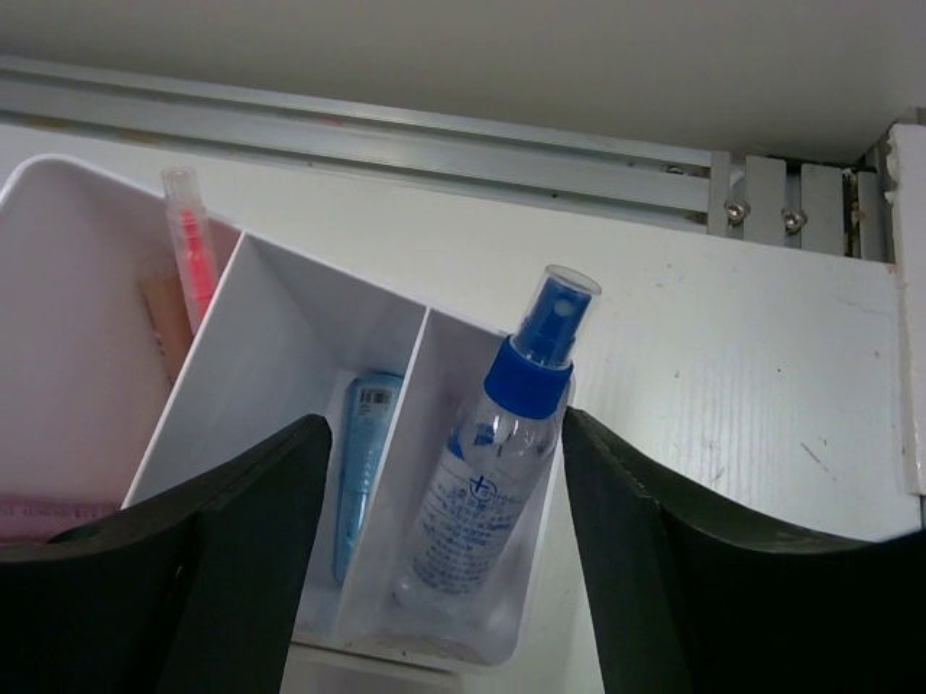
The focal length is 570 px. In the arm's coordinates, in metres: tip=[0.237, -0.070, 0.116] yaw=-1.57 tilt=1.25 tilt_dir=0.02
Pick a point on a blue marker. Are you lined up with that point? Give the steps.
Blue marker: at (371, 396)
Going straight down, the gripper lands at: (458, 455)
Offset right in the image ≈ -0.038 m
Offset up in the image ≈ 0.032 m
Image right, in the arm's axes = (cos(yaw), sin(yaw)) = (cos(-1.57), sin(-1.57)) = (0.001, -1.000)
Image up, in the arm's axes = (-sin(yaw), cos(yaw)) = (1.000, 0.001)
Move = offset right * image right + offset up * image up = -0.038 * (0.001, -1.000) + 0.032 * (1.000, 0.001) = (0.032, 0.038) m
Goal = tip + move = (0.237, -0.070) + (0.032, 0.038) = (0.269, -0.032) m
Distance to move = sqrt(0.032^2 + 0.038^2) = 0.050 m
Lined up (within 0.02 m)? 0.050 >= 0.02, so no
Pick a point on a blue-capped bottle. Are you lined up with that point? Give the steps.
Blue-capped bottle: at (499, 448)
Going straight down, the gripper lands at: (458, 455)
Offset right in the image ≈ 0.014 m
Offset up in the image ≈ 0.000 m
Image right, in the arm's axes = (cos(yaw), sin(yaw)) = (cos(-1.57), sin(-1.57)) = (0.001, -1.000)
Image up, in the arm's axes = (-sin(yaw), cos(yaw)) = (1.000, 0.001)
Move = offset right * image right + offset up * image up = 0.014 * (0.001, -1.000) + 0.000 * (1.000, 0.001) = (0.000, -0.014) m
Goal = tip + move = (0.237, -0.070) + (0.000, -0.014) = (0.237, -0.084) m
Distance to move = sqrt(0.000^2 + (-0.014)^2) = 0.014 m
Lined up (within 0.02 m)? 0.014 < 0.02, so yes
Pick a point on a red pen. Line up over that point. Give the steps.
Red pen: at (188, 217)
Going straight down, the gripper lands at: (458, 455)
Offset right in the image ≈ -0.063 m
Offset up in the image ≈ 0.048 m
Image right, in the arm's axes = (cos(yaw), sin(yaw)) = (cos(-1.57), sin(-1.57)) = (0.001, -1.000)
Image up, in the arm's axes = (-sin(yaw), cos(yaw)) = (1.000, 0.001)
Move = offset right * image right + offset up * image up = -0.063 * (0.001, -1.000) + 0.048 * (1.000, 0.001) = (0.048, 0.063) m
Goal = tip + move = (0.237, -0.070) + (0.048, 0.063) = (0.285, -0.007) m
Distance to move = sqrt(0.048^2 + 0.063^2) = 0.079 m
Already lined up (within 0.02 m)? 0.079 >= 0.02, so no
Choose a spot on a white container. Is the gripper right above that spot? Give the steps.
White container: at (84, 389)
Going straight down, the gripper lands at: (458, 455)
Offset right in the image ≈ -0.106 m
Offset up in the image ≈ 0.014 m
Image right, in the arm's axes = (cos(yaw), sin(yaw)) = (cos(-1.57), sin(-1.57)) = (0.001, -1.000)
Image up, in the arm's axes = (-sin(yaw), cos(yaw)) = (1.000, 0.001)
Move = offset right * image right + offset up * image up = -0.106 * (0.001, -1.000) + 0.014 * (1.000, 0.001) = (0.014, 0.106) m
Goal = tip + move = (0.237, -0.070) + (0.014, 0.106) = (0.251, 0.036) m
Distance to move = sqrt(0.014^2 + 0.106^2) = 0.107 m
Lined up (within 0.02 m)? 0.107 >= 0.02, so no
